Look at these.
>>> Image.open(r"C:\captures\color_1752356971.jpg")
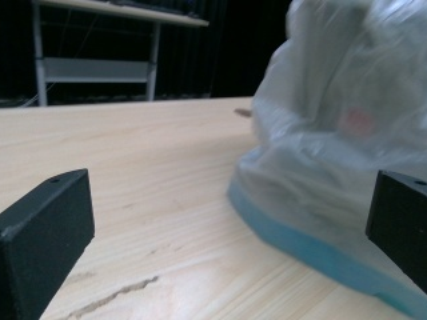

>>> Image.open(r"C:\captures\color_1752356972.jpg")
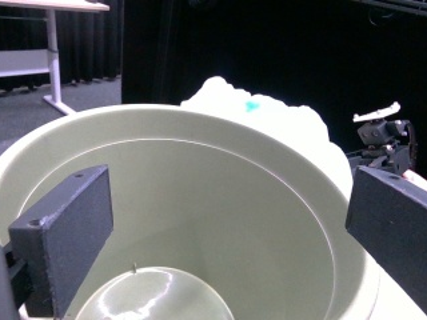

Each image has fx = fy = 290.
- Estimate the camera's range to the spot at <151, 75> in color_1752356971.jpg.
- 2.10 m.
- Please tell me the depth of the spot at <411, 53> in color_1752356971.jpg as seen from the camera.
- 0.19 m.
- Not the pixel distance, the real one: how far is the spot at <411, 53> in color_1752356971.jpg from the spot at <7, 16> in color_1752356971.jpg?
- 2.21 m.
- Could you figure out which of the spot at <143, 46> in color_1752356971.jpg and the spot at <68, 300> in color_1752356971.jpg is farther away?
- The spot at <143, 46> in color_1752356971.jpg.
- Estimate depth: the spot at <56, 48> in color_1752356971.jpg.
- 1.81 m.
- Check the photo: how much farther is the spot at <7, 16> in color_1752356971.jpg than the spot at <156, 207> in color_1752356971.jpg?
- 1.44 m.
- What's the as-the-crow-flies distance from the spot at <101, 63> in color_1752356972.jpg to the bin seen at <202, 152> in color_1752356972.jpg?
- 2.62 m.
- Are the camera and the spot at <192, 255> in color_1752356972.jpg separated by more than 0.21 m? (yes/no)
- Yes.
